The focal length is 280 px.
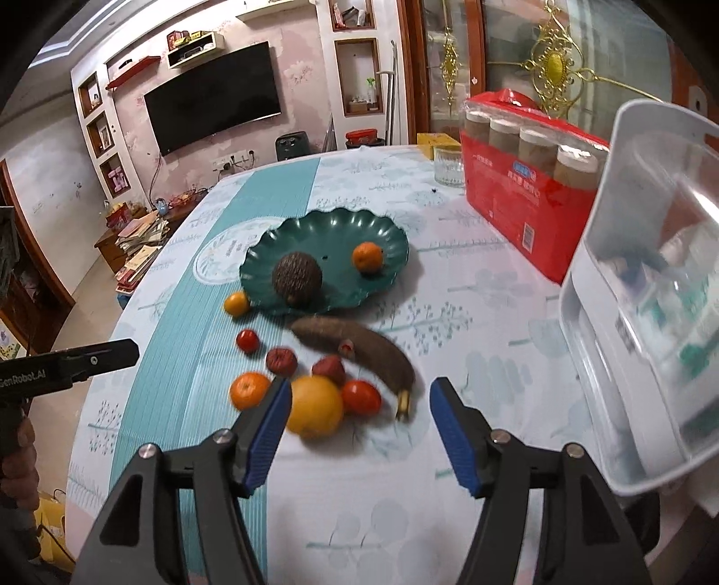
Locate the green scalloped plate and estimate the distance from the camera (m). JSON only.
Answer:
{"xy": [315, 230], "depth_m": 0.445}

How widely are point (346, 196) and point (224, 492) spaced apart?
57.5cm

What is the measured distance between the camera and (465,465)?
2.70 inches

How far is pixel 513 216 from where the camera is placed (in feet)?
1.16

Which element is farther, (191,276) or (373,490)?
(191,276)

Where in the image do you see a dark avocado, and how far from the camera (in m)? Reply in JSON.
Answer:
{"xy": [297, 279], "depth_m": 0.295}

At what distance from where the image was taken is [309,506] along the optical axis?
0.603 ft

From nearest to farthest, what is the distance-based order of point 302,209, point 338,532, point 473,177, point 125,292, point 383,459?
point 338,532
point 383,459
point 473,177
point 302,209
point 125,292

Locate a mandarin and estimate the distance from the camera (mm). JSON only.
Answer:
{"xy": [367, 257], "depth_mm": 338}

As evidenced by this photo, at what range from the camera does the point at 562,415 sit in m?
0.20

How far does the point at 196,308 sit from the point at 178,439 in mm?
204

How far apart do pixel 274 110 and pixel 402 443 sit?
7.042 feet

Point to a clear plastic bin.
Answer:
(638,293)

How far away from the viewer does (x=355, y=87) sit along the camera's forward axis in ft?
4.87

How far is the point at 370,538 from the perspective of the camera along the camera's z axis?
161 millimetres

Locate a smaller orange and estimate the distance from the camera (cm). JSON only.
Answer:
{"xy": [248, 389], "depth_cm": 22.7}

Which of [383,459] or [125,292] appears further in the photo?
[125,292]

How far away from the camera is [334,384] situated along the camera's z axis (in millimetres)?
237

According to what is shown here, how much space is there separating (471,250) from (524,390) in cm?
22.9

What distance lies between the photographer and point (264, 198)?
0.60 m

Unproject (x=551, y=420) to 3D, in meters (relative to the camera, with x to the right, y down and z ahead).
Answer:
(0.184, 0.107, 0.203)

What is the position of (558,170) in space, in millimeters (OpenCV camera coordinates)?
(234, -165, 232)

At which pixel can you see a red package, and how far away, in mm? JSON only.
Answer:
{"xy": [517, 212], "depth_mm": 338}
